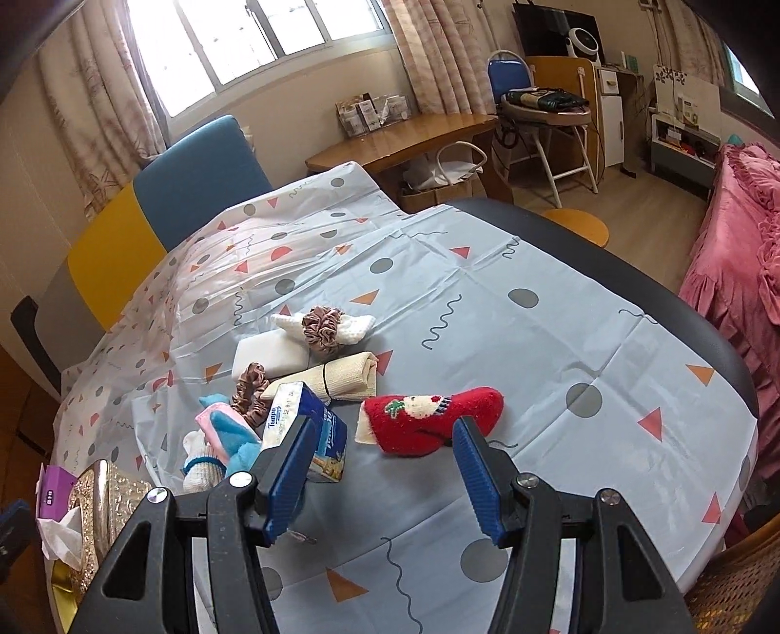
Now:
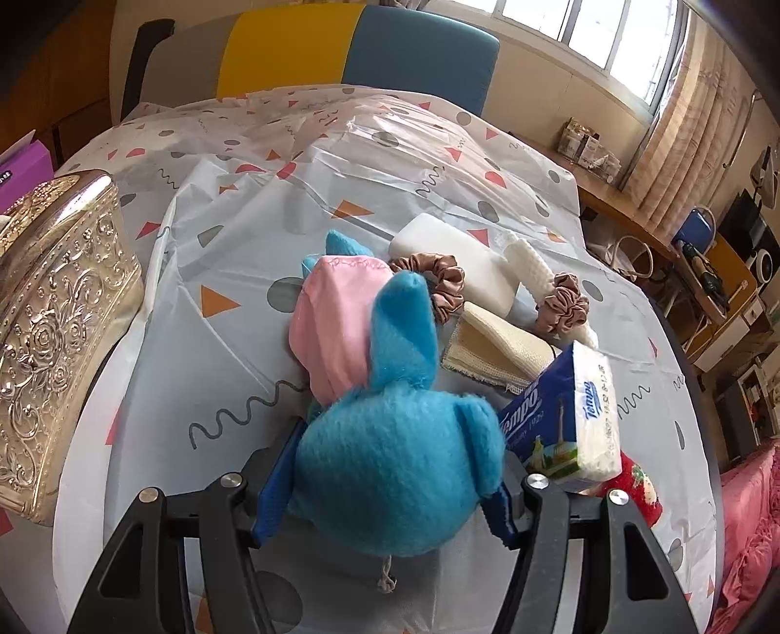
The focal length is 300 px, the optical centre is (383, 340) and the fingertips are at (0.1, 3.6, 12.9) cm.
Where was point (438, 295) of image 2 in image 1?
[256, 391]
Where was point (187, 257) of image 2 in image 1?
[164, 461]
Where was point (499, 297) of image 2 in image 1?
[292, 359]
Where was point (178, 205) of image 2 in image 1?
[141, 439]
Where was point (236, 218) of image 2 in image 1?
[168, 424]
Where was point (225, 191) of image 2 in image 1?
[156, 409]
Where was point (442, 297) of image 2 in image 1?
[258, 391]
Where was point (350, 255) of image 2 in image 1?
[205, 409]
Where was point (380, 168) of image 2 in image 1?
[209, 329]
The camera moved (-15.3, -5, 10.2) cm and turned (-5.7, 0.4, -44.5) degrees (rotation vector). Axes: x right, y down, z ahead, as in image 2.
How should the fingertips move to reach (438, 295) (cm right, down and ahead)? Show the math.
In image 1: (256, 391)
Lens distortion: too large to triangulate
Estimated depth ≈ 17.1 cm
Right of the camera = (x − centre x) × depth ÷ focal length = (438 − 383) × 17.1 ÷ 300 = 3.1 cm
Down from the camera = (y − centre y) × depth ÷ focal length = (295 − 340) × 17.1 ÷ 300 = -2.6 cm
From the fingertips = (right, down, depth) − fingertips = (3.1, -2.6, 17.1) − (0.1, 3.6, 12.9) = (3.0, -6.2, 4.2) cm
Between the fingers? no
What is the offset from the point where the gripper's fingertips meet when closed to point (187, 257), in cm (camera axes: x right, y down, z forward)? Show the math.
In image 1: (164, 461)
Lens distortion: too large to triangulate
Estimated depth ≈ 17.6 cm
Right of the camera ≈ -14.0 cm
Down from the camera ≈ -5.9 cm
From the fingertips = (right, down, depth) − fingertips = (-14.0, -5.9, 17.6) − (0.1, 3.6, 12.9) = (-14.1, -9.5, 4.7) cm
Between the fingers? no
